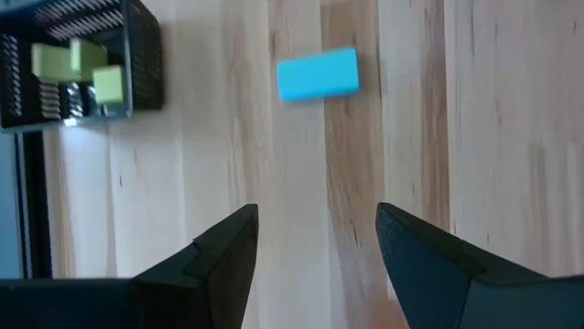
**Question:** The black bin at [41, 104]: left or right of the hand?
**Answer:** left

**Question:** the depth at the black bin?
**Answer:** around 29.2 cm

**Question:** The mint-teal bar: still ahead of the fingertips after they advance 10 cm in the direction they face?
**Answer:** yes

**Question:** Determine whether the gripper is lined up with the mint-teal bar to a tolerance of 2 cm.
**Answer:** no

